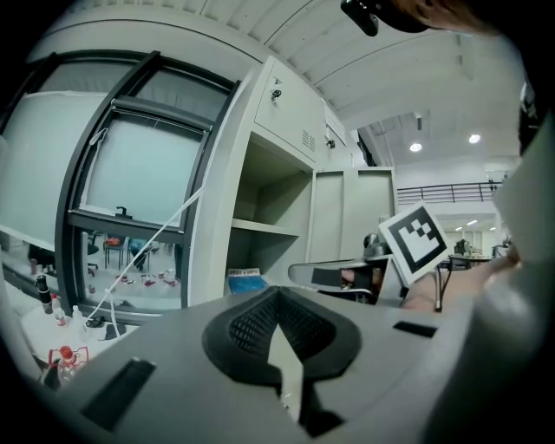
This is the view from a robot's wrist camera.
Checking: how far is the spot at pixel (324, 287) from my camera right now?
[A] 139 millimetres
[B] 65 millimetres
A
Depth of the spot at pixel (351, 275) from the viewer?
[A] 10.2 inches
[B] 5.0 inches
B
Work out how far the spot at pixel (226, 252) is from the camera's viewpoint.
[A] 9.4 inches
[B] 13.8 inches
A
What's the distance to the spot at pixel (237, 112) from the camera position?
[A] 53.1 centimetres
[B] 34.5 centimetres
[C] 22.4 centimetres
B
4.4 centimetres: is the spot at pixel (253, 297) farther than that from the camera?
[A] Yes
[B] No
A
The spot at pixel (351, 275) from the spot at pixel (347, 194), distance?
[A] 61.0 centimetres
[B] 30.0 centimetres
B
